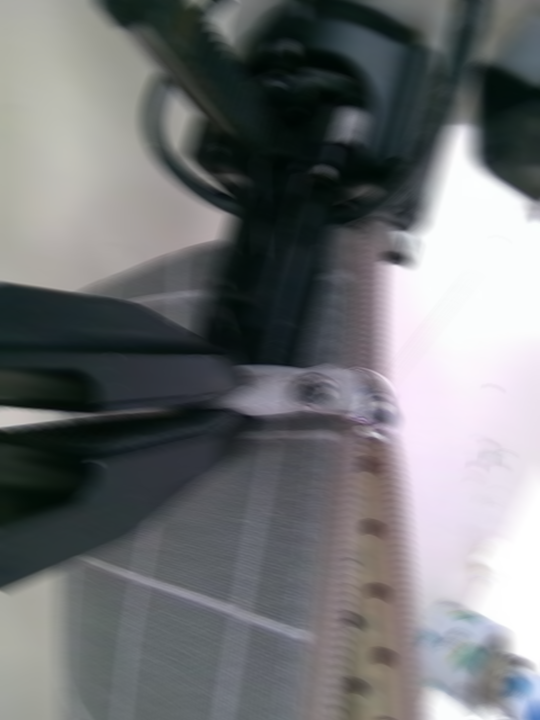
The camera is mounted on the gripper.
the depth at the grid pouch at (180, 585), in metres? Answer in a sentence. In camera coordinates, the grid pouch at (180, 585) has a depth of 0.105 meters.
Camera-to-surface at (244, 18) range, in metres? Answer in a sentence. The camera is separated from the surface at (244, 18) by 0.118 meters.
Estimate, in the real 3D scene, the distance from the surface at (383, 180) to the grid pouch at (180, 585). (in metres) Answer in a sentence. The real-world distance between the surface at (383, 180) and the grid pouch at (180, 585) is approximately 0.106 meters.
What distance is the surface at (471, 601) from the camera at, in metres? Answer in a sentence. The range from the camera to the surface at (471, 601) is 0.569 meters.
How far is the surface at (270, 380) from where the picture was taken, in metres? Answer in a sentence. The surface at (270, 380) appears at a camera distance of 0.090 meters.
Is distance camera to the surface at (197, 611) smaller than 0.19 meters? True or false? true
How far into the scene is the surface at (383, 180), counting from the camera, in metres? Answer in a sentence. The distance between the lens and the surface at (383, 180) is 0.100 meters.
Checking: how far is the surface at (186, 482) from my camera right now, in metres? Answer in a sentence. Looking through the camera, the surface at (186, 482) is about 0.071 meters away.
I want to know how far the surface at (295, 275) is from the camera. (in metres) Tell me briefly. The scene depth at the surface at (295, 275) is 0.100 meters.
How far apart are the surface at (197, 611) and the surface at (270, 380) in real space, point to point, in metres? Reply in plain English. Straight-line distance, the surface at (197, 611) to the surface at (270, 380): 0.057 meters.
